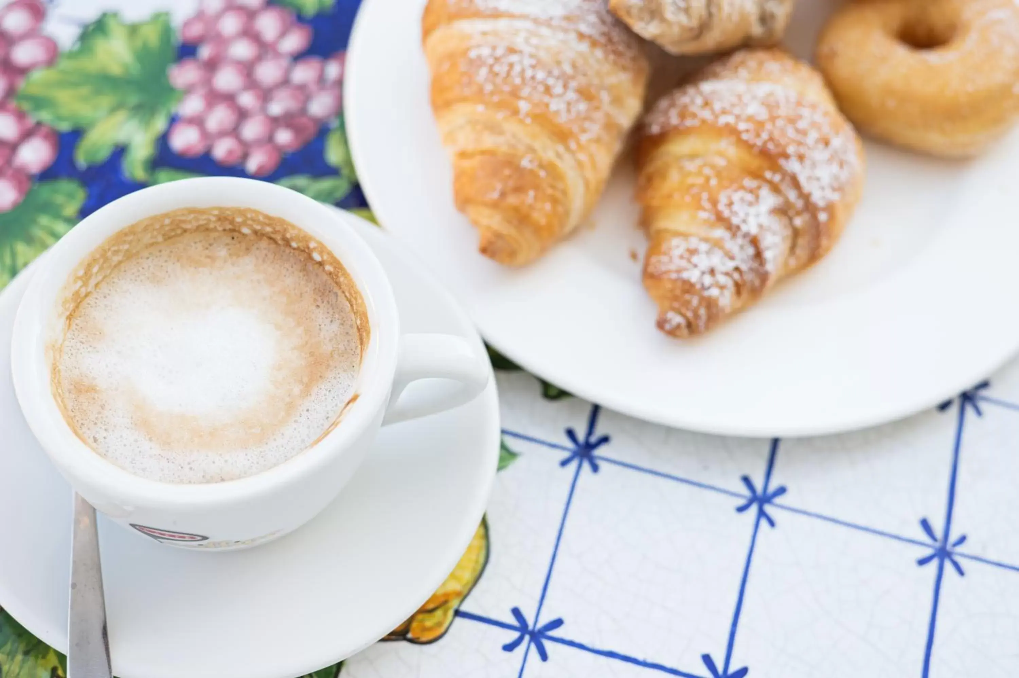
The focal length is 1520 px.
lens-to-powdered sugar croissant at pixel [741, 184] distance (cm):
45
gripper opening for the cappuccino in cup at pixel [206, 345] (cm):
8
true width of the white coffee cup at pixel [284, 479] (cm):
11
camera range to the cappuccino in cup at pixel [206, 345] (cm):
37
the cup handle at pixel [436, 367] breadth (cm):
3
